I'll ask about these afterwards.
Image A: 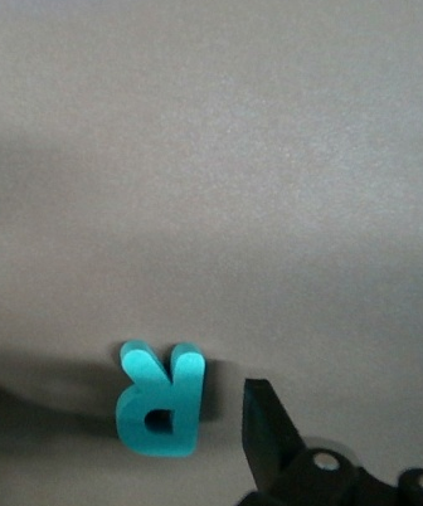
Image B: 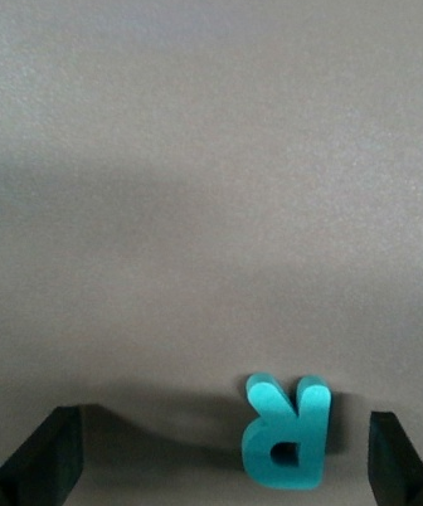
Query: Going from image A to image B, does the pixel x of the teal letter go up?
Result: yes
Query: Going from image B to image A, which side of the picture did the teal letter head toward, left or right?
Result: left
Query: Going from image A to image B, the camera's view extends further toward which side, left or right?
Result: left
